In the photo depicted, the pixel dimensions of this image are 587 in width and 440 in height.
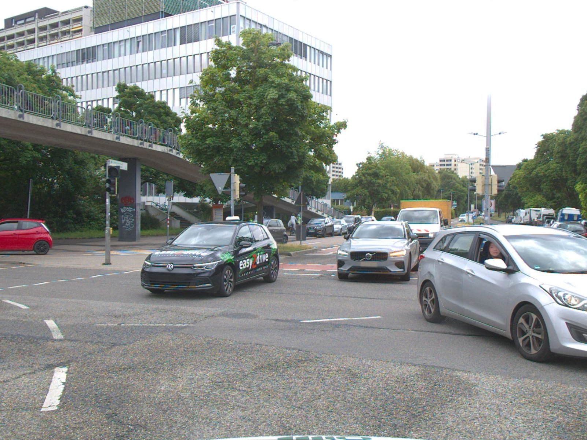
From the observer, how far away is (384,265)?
14325 millimetres

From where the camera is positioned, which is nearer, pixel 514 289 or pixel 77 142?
pixel 514 289

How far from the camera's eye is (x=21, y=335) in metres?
7.73

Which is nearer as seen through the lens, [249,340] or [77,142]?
[249,340]

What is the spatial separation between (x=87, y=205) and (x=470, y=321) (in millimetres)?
38533

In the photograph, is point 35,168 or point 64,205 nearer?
point 35,168

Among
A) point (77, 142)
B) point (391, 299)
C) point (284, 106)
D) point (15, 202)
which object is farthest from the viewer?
point (15, 202)

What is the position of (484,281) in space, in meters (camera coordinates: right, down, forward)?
(2.47, 0.76, 7.70)

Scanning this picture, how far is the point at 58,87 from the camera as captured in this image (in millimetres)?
35826

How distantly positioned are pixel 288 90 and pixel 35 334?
17.9m

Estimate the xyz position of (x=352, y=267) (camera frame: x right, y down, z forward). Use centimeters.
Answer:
(145, 111, 1465)

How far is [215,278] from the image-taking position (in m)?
11.6

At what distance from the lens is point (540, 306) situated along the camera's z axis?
256 inches

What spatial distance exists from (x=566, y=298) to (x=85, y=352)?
17.5 feet

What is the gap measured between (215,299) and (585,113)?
31727 millimetres

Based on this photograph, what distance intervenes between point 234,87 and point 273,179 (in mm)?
4092

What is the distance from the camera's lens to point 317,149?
26.3m

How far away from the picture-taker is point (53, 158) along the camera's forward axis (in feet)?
125

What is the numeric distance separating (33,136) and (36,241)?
497 cm

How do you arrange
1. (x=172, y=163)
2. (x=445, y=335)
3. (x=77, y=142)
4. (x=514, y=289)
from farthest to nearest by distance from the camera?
(x=172, y=163), (x=77, y=142), (x=445, y=335), (x=514, y=289)

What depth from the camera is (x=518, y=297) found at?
684 cm

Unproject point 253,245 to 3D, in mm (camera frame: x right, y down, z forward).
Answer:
(-850, 520, 12674)

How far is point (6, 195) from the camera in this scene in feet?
126
